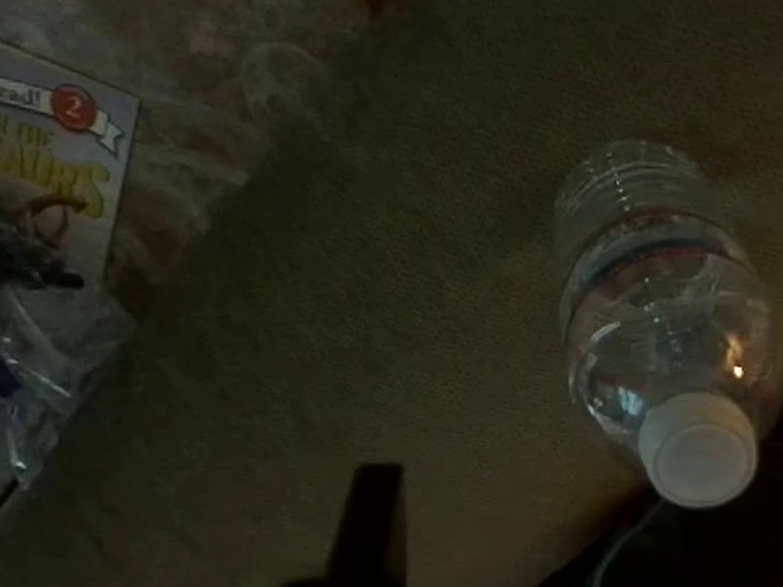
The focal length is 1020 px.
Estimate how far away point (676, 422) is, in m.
0.265
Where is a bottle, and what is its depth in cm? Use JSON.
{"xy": [669, 327], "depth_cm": 28.6}
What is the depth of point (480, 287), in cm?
45.4
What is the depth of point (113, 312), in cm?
57.2
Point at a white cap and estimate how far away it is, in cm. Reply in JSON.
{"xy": [693, 441], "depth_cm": 26.2}
